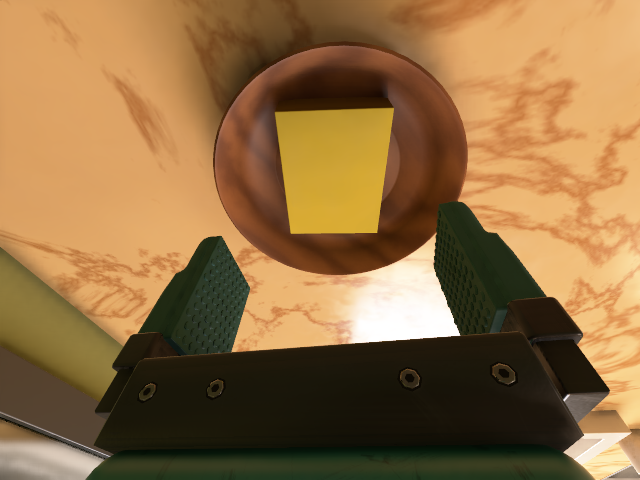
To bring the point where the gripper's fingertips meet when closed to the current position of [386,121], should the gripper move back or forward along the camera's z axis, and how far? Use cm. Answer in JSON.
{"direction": "forward", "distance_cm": 5.7}

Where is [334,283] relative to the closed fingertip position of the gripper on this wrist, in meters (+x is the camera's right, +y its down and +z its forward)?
(0.013, 0.050, 0.219)

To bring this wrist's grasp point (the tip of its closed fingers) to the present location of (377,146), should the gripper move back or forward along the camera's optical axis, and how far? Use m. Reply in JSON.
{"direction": "forward", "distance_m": 0.069}

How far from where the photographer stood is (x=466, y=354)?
58 millimetres

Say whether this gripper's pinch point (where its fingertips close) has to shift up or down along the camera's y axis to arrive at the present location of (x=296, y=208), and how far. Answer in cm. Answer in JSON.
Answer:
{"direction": "up", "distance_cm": 3.3}

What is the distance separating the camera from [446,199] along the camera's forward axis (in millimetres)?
222

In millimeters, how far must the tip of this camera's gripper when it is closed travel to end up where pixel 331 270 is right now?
145

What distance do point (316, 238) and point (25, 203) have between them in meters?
0.307

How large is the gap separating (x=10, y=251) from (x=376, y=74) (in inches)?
18.01

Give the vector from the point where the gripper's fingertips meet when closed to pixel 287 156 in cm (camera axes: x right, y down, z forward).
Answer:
(-2.9, -6.8, 7.5)

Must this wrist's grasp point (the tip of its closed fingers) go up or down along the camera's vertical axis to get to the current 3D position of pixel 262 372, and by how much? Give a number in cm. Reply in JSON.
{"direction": "down", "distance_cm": 2.5}

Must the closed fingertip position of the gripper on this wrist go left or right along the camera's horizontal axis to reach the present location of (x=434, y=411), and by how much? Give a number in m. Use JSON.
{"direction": "right", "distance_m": 0.016}

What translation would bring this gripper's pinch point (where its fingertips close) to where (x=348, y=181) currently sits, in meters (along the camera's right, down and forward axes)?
(0.017, -0.052, 0.088)

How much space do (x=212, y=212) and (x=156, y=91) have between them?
0.374 feet

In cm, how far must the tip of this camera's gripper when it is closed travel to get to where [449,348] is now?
7.7

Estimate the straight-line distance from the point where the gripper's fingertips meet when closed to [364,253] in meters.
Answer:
0.149

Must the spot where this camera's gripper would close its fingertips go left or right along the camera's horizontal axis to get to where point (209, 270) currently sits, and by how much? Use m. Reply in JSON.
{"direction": "left", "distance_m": 0.051}

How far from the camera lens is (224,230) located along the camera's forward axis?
0.302 m

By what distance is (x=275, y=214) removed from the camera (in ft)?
0.876

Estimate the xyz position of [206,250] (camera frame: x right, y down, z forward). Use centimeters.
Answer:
(-4.9, 0.5, 11.9)
